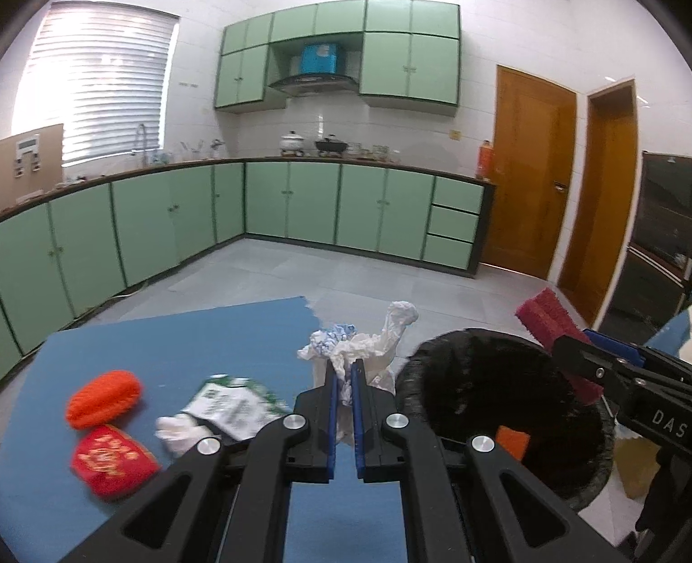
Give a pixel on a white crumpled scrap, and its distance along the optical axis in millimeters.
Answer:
(179, 433), 186 millimeters

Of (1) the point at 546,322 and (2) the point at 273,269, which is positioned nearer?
(1) the point at 546,322

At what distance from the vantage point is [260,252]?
7.074ft

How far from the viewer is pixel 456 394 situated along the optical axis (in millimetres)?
403

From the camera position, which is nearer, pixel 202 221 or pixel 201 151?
pixel 202 221

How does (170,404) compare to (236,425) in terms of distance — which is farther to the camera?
(170,404)

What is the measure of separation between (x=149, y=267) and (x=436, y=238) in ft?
6.639

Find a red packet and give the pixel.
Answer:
[111,461]

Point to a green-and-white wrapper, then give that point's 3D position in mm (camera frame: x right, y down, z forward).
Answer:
[233,406], at (-108, 119, 230)

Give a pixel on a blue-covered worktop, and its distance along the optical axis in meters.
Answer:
(199, 336), 0.375 meters

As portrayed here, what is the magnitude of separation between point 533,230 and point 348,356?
8.825 feet

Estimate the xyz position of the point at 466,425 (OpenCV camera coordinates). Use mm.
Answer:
(217, 254, 410)

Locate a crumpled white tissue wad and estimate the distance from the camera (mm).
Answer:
[366,345], 133 mm

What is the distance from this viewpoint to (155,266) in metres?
1.521

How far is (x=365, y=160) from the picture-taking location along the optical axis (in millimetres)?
1992

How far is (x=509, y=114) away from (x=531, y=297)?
159.1 cm

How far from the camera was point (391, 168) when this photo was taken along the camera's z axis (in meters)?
1.870

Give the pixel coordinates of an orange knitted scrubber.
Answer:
[103, 398]

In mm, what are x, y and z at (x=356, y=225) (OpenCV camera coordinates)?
(84, -434, 2123)

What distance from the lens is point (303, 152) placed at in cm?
233.3

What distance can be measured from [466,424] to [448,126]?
238.4cm

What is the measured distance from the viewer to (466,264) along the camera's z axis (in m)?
1.959

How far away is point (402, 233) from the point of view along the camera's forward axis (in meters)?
2.034
